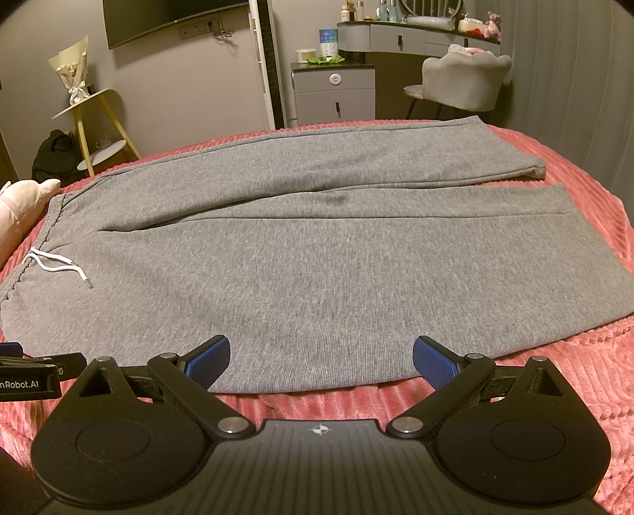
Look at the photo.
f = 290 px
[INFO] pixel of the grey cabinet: (335, 91)
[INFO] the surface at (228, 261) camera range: 0.30 m
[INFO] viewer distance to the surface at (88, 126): 1.36 m
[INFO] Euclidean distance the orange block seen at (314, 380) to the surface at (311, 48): not in frame
